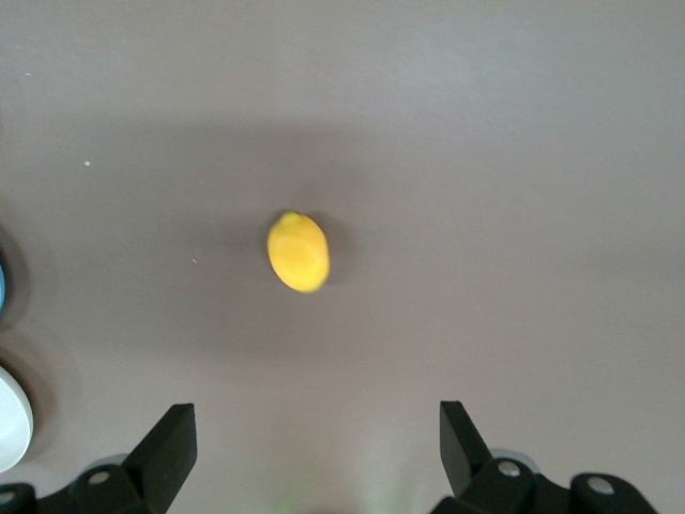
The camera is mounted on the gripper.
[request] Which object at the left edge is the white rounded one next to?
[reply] The white rounded object is next to a blue object that is only partly in view.
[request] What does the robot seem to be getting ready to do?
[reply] Possibly pick something up
[request] Can you estimate how far the point at (565, 246) is from the lemon at (299, 251)? Round it. Reply in plain English.
[reply] About 0.30 m, straight-line.
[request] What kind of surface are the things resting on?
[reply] A plain, smooth grey surface
[request] Which would the camera see as farther away: the point at (339, 470) or the point at (18, 248)? Reply in plain English.
[reply] The point at (339, 470).
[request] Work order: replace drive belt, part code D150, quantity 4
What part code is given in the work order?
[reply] D150
